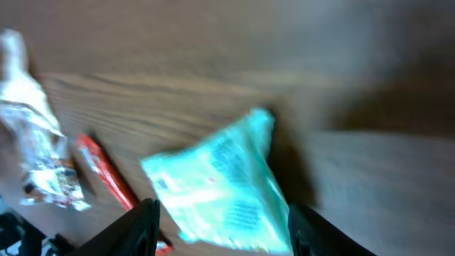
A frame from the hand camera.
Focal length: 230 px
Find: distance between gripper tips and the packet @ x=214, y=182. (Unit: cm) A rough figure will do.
About 5 cm
